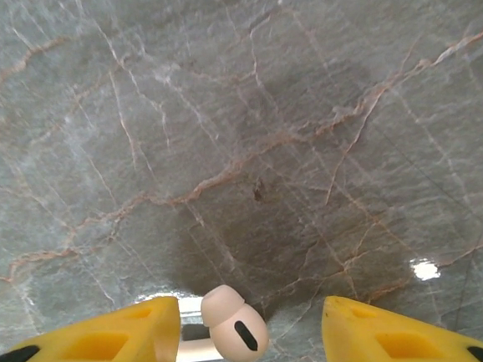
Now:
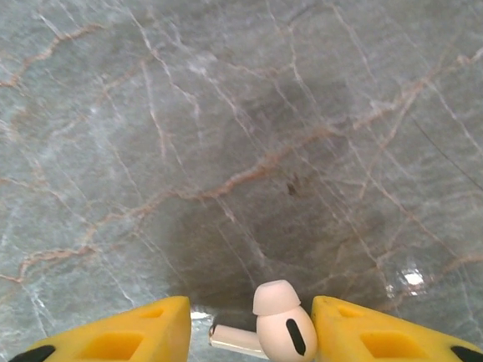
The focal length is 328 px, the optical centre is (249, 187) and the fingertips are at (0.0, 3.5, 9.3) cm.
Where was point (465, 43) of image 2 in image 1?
[427, 46]
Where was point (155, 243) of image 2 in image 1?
[131, 246]
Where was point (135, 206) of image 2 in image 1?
[111, 211]
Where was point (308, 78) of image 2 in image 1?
[270, 84]
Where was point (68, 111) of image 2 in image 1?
[44, 121]
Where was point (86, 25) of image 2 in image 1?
[56, 37]
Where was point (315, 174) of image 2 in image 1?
[280, 180]
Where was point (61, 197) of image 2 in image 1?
[42, 203]
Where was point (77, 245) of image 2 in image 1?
[60, 247]
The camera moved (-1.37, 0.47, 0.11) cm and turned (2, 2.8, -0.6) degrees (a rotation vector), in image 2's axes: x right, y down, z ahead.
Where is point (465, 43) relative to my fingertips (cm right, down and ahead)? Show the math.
Same point in image 1: (427, 46)
Lens distortion: small
With the camera's turn undone = (427, 46) rotated by (-2, -2.8, 0.6) degrees = (406, 64)
Disparity in x = 406 − 465 = -59 px
Pixels from centre = 406 − 249 = 157 px
Depth = (focal length × move right − pixels from centre × move ahead) ÷ disparity = (328 × (-1.37) − 157 × 0.11) ÷ (-59) = (-449.36 − 17.27) ÷ (-59) = -466.63 ÷ (-59) = 7.9 cm
Right of the camera = (x − centre x) × depth ÷ focal length = (465 − 249) × 7.9 ÷ 328 = 5.2 cm
Down from the camera = (y − centre y) × depth ÷ focal length = (43 − 187) × 7.9 ÷ 328 = -3.5 cm
From the fingertips = (right, down, depth) − fingertips = (5.2, -3.5, 7.9) − (0.0, 3.5, 9.3) = (5.2, -7.0, -1.4) cm
Between the fingers? no
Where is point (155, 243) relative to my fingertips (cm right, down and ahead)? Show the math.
Same point in image 1: (131, 246)
Lens distortion: small
With the camera's turn undone = (131, 246) rotated by (-2, -2.8, 0.6) degrees = (111, 258)
Disparity in x = 111 − 155 = -44 px
Pixels from centre = 111 − 249 = -138 px
Depth = (focal length × move right − pixels from centre × move ahead) ÷ disparity = (328 × (-1.37) − (-138) × 0.11) ÷ (-44) = (-449.36 − (-15.18)) ÷ (-44) = -434.18 ÷ (-44) = 9.9 cm
Right of the camera = (x − centre x) × depth ÷ focal length = (155 − 249) × 9.9 ÷ 328 = -2.8 cm
Down from the camera = (y − centre y) × depth ÷ focal length = (243 − 187) × 9.9 ÷ 328 = 1.7 cm
From the fingertips = (right, down, depth) − fingertips = (-2.8, 1.7, 9.9) − (0.0, 3.5, 9.3) = (-2.8, -1.8, 0.6) cm
Between the fingers? maybe
